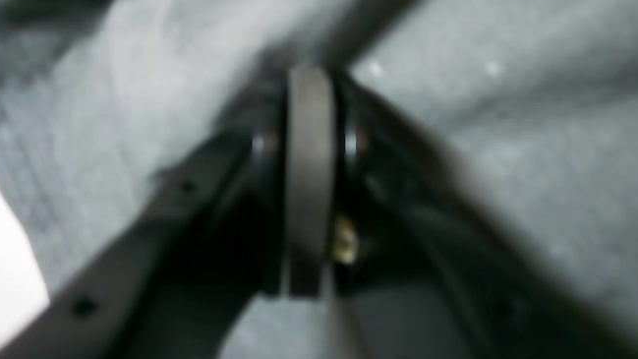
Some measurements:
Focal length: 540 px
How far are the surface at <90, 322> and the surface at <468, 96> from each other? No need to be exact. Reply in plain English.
The distance is about 8 cm.

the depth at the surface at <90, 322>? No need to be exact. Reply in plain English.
Depth: 6 cm.

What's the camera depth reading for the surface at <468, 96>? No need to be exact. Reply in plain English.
10 cm from the camera.

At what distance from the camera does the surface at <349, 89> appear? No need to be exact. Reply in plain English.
Depth: 11 cm.

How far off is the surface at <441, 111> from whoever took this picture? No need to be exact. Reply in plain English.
Close to 11 cm.

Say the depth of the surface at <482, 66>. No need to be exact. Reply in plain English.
Maybe 10 cm.

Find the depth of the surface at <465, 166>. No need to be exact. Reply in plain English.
It's roughly 11 cm from the lens.

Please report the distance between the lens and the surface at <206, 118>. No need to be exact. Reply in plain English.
Its depth is about 13 cm.

